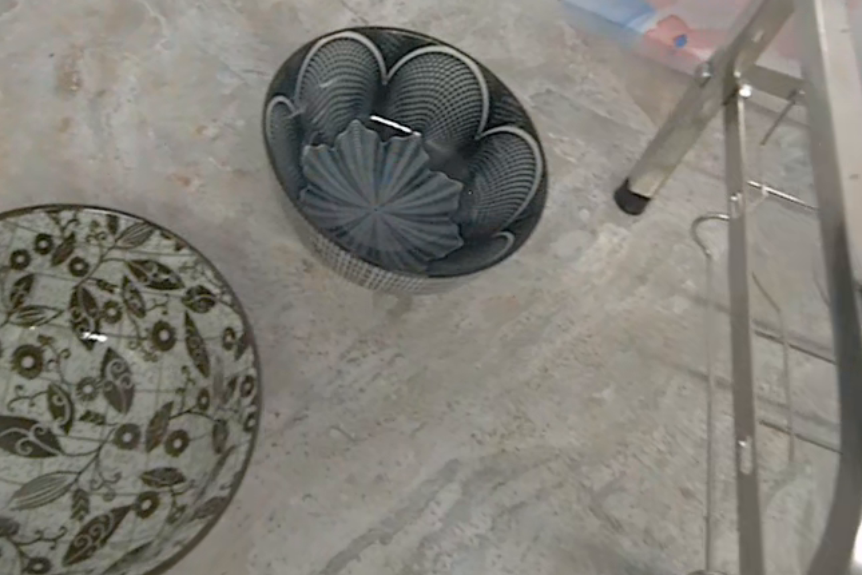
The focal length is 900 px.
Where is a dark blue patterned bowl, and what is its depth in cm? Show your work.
Location: (409, 166)
Edges: (287, 201), (520, 103)
Span in the image = √((520 − 287)² + (201 − 103)²) = 253 px
Real span ≈ 10.4 cm
Distance = focal length × real span ÷ span in the image = 900 × 10.4 ÷ 253 = 37.0 cm
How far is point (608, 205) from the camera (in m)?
0.436
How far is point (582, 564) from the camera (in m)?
0.329
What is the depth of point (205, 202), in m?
0.383
